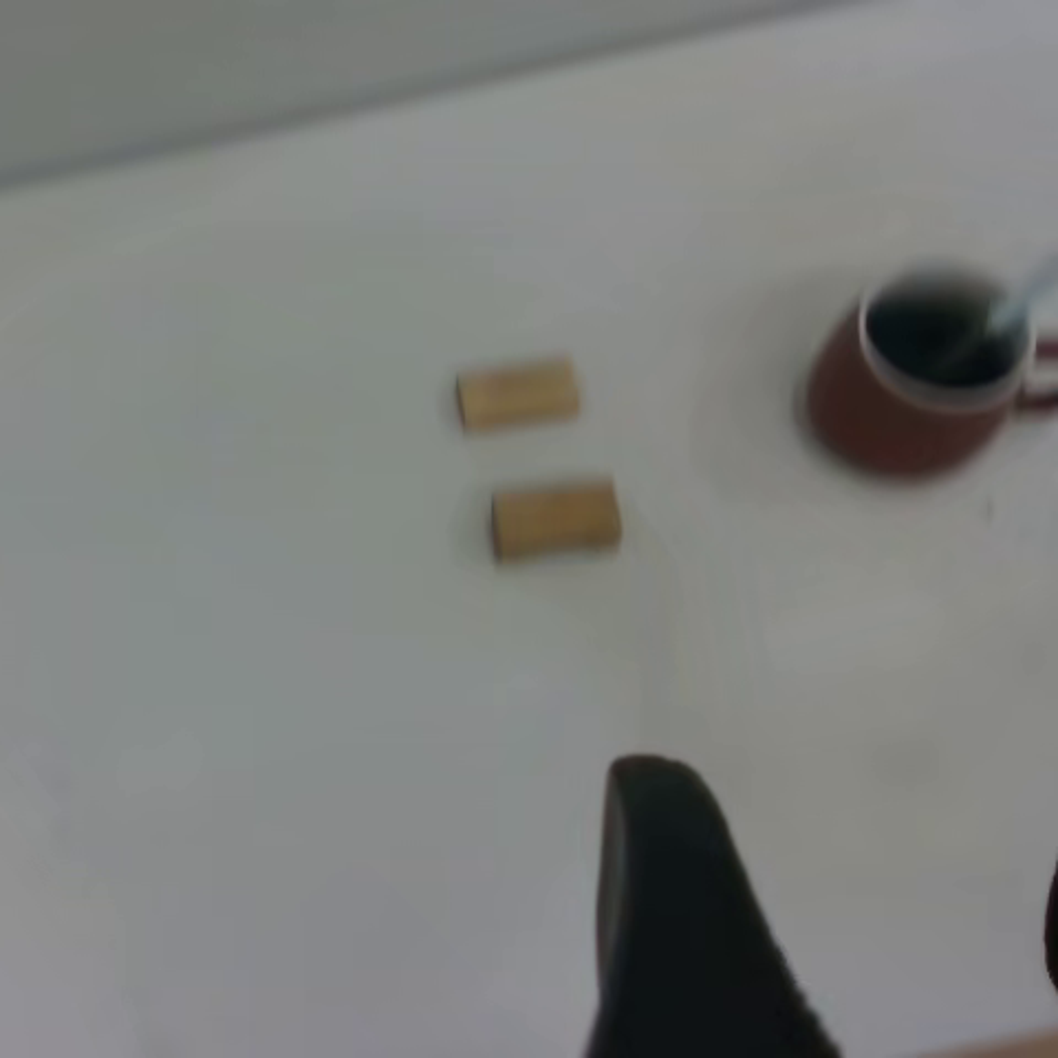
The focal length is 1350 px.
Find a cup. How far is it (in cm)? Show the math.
Position in the image: (904, 406)
Endpoints: (880, 288), (974, 452)
Span in pixels = sqrt((974 - 880)^2 + (452 - 288)^2) = 189 px
Physical span ≈ 9.2 cm
Distance from the camera = focal length * physical span / span in pixels = 1350 * 9.2 / 189 = 65.7 cm
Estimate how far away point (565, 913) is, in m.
0.097
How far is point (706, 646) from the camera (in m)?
0.671
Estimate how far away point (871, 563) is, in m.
0.681
